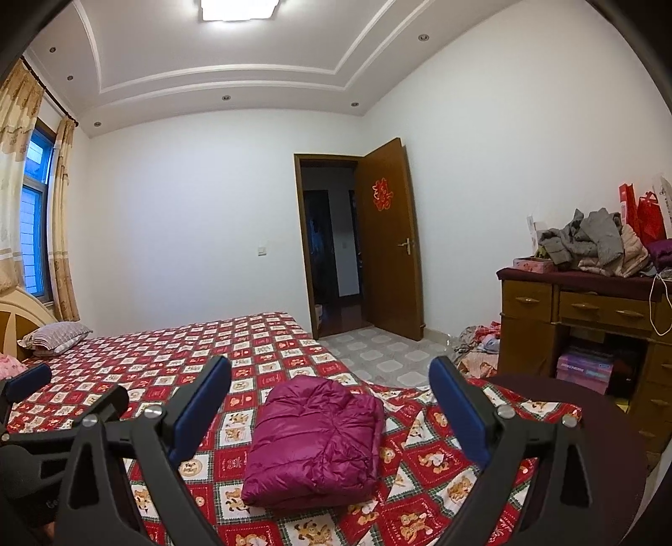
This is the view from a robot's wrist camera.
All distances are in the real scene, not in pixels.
1. Say how far point column 176, row 347 is from point column 204, row 321.
~1.35 m
2. Along the viewing direction, how far away is point column 307, row 129?
~2.67 m
3. Depth reading at point column 389, row 279?
~2.79 m
4. distance from point column 347, row 66 to point column 307, row 129?
~0.96 m
5. What's farther from the viewpoint: point column 346, row 216 or point column 204, row 321?
Point column 346, row 216
